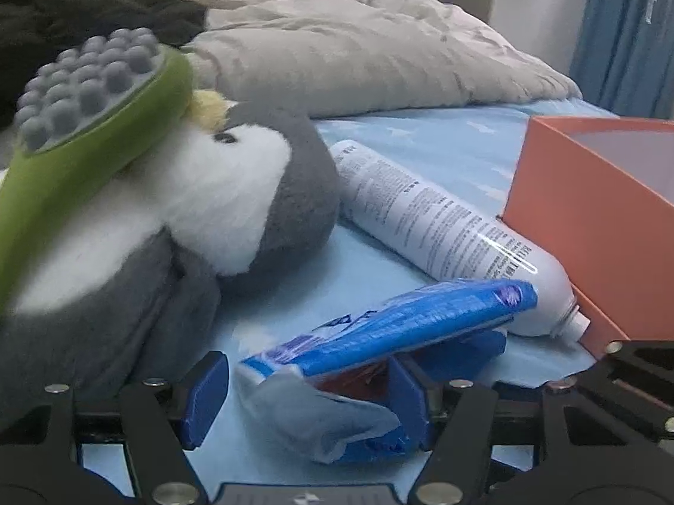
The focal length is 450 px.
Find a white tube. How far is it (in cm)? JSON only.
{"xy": [440, 216], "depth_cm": 29.7}
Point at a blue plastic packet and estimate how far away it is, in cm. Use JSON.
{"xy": [387, 325], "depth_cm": 18.1}
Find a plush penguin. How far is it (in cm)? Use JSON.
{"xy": [166, 242], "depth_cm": 22.1}
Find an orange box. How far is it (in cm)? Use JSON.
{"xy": [668, 216], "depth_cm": 19.6}
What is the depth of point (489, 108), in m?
0.608
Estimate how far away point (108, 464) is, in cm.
17.8
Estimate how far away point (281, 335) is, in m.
0.261
